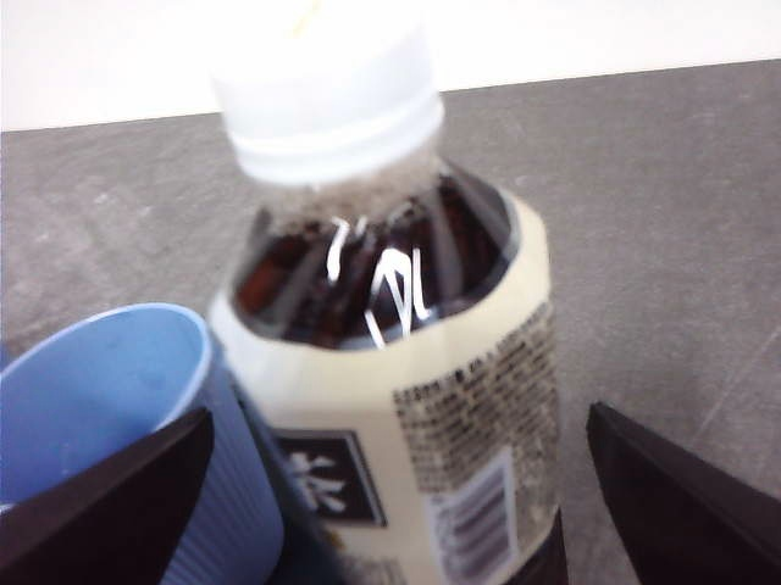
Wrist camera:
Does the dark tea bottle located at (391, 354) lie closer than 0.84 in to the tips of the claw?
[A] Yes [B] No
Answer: B
